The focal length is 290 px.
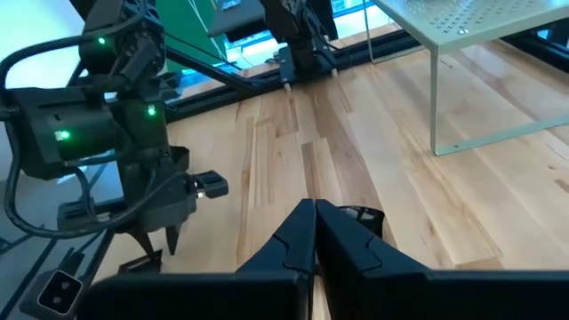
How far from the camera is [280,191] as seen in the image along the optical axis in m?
0.416

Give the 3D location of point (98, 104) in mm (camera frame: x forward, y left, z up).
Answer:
(265, 178, 51)

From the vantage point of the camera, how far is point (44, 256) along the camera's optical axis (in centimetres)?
45.7

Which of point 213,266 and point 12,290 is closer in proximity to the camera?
point 213,266

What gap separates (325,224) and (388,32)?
0.689m

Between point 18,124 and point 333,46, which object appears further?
point 333,46

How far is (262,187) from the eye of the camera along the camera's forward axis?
43.4cm

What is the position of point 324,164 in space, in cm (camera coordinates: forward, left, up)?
(42.9, -5.1, -0.8)

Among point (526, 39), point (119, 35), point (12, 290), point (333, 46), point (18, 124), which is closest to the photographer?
point (18, 124)

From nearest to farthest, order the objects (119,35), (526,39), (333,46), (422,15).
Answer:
(119,35)
(422,15)
(526,39)
(333,46)

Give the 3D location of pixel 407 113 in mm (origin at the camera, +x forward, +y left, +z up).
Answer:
(460, -189, 74)

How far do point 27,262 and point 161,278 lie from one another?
1.986 ft

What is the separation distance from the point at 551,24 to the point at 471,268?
1.559 feet

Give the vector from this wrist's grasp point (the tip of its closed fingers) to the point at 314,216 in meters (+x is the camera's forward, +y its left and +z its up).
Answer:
(-0.022, 0.003, 0.001)

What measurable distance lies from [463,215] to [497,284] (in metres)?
0.320

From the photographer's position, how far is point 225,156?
520 millimetres

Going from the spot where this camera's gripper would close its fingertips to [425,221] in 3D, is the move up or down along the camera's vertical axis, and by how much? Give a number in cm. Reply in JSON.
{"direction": "down", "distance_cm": 5.0}

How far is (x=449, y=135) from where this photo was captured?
0.398 metres

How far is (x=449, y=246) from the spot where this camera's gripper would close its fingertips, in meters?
0.243

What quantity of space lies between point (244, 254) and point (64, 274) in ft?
0.780

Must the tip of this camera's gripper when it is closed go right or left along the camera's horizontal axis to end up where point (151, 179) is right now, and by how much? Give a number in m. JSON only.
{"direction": "left", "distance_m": 0.156}

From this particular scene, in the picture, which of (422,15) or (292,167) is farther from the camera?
(292,167)

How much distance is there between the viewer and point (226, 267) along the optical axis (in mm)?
346

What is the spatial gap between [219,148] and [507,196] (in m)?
0.442

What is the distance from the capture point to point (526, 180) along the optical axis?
0.315 m

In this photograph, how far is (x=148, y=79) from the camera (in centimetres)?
29.7

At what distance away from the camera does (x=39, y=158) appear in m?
0.230
